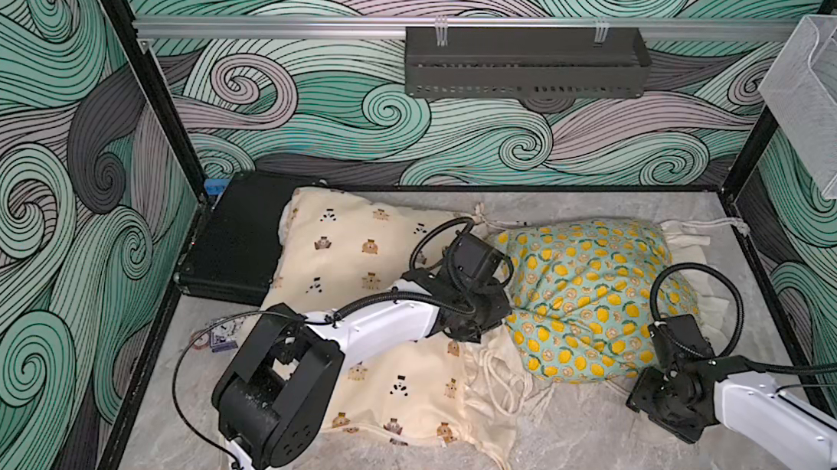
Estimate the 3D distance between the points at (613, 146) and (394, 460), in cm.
78.0
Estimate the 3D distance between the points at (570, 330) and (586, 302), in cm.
6.9
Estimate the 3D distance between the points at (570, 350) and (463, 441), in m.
0.221
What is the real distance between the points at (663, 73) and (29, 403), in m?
1.157
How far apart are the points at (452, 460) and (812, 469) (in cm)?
50.1
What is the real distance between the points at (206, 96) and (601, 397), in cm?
93.2
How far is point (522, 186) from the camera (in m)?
1.281
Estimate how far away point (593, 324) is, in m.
0.915
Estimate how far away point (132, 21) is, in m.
0.959
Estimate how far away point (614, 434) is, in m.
0.888
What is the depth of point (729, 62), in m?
1.046
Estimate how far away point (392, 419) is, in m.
0.850
